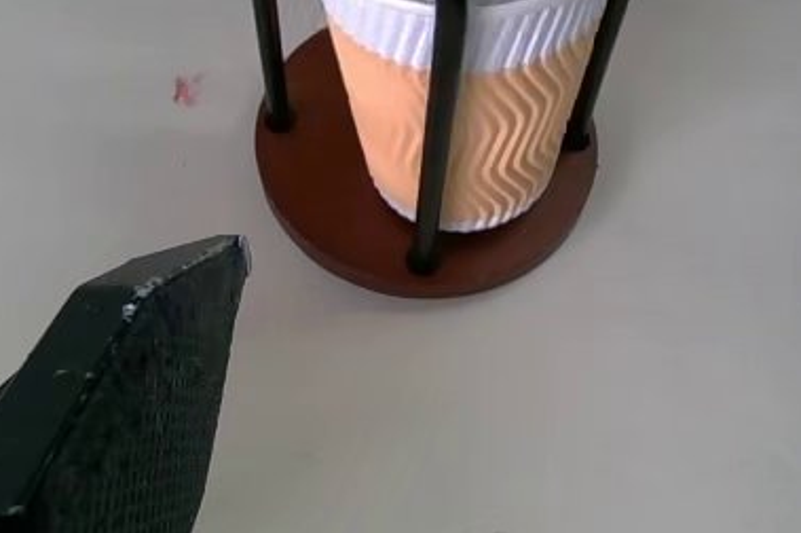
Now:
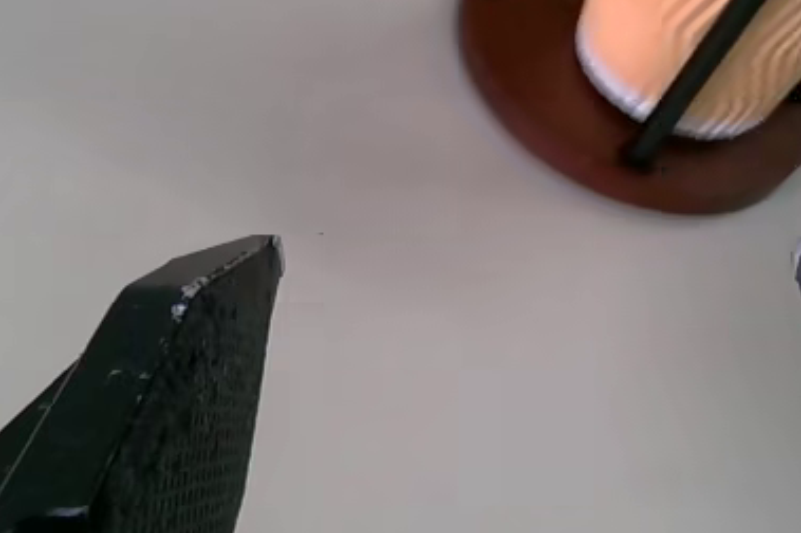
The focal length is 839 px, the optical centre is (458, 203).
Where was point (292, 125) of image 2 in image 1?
hidden
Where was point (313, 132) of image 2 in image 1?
hidden
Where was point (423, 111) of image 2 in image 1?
hidden
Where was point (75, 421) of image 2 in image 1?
on the gripper
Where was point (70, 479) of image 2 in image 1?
on the gripper
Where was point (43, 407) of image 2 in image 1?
on the gripper
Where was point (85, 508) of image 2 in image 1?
on the gripper
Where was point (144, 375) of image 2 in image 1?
on the gripper
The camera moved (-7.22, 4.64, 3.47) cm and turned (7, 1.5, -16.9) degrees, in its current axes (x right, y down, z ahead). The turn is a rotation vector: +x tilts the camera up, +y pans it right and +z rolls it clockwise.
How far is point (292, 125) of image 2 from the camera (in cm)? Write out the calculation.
Same point in image 1: hidden, so can't triangulate
Estimated depth ~ 17.6 cm
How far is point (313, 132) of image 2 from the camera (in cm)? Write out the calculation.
Same point in image 1: hidden, so can't triangulate
Estimated depth ~ 17.7 cm
